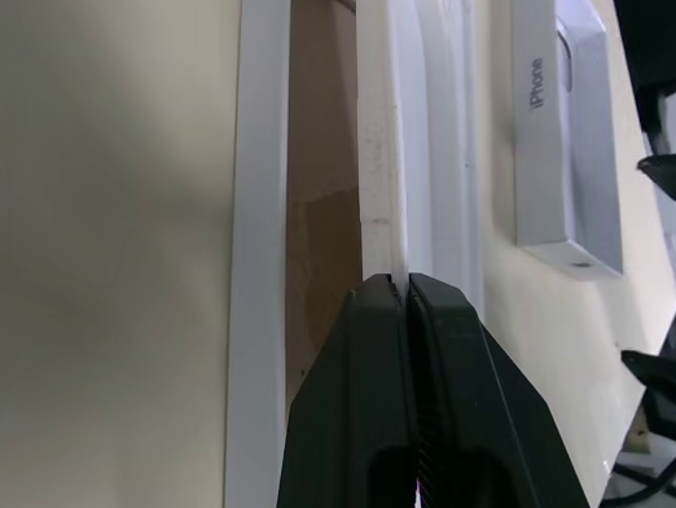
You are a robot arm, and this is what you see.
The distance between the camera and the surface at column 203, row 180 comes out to 0.124 m.
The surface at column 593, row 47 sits 0.372 m from the camera.
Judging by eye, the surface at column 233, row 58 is 0.132 m from the camera.
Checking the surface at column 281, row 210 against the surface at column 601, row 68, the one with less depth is the surface at column 281, row 210.
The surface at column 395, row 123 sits 0.104 m from the camera.
